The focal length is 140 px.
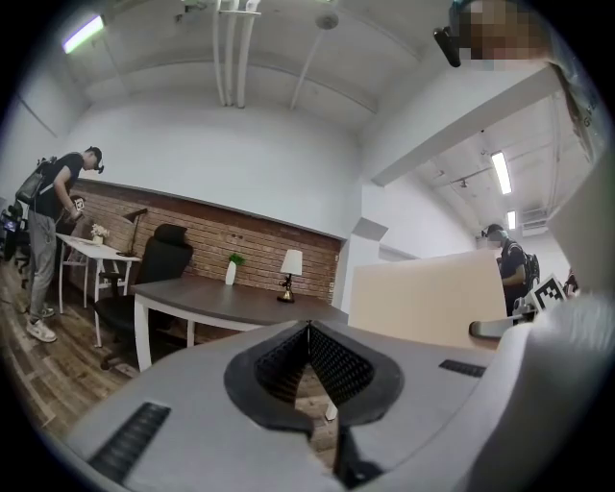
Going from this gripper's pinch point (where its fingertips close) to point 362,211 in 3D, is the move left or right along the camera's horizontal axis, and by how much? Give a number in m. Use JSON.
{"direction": "right", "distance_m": 0.548}

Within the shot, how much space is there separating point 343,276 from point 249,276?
960 mm

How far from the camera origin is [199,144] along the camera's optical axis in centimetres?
117.2

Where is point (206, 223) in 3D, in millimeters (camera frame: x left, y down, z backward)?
(1019, -227, -1254)

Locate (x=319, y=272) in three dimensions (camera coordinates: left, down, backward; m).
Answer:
(-0.115, 0.289, -1.579)

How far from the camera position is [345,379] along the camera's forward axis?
0.203 ft

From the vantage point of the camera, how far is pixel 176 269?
0.903m

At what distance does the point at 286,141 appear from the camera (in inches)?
59.89

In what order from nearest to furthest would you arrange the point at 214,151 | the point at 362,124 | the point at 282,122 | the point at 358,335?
the point at 358,335
the point at 214,151
the point at 282,122
the point at 362,124

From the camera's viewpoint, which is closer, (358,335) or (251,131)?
(358,335)

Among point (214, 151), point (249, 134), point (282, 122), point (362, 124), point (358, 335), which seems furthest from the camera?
point (362, 124)

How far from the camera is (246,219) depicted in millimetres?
1393

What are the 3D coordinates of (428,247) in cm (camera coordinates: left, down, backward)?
(-207.6, 2.0, -211.9)

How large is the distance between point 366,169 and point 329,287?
5.090ft

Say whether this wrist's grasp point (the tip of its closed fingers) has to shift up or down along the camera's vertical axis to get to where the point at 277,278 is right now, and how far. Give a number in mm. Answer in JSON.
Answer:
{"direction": "down", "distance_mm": 268}

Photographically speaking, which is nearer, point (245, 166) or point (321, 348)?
point (321, 348)

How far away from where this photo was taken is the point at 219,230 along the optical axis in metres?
1.291

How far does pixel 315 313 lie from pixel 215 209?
52.67 inches

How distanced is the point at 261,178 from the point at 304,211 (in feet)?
1.844

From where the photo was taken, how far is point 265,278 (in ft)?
4.534

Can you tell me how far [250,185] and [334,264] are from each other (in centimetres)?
124.6

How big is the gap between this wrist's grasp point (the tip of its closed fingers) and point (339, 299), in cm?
147.8

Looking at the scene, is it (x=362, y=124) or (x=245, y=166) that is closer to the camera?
(x=245, y=166)

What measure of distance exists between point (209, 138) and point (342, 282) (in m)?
2.190

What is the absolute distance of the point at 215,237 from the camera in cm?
127.2

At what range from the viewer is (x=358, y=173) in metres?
1.818

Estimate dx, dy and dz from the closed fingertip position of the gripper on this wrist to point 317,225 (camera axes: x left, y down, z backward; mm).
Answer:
(-81, -273, -1390)
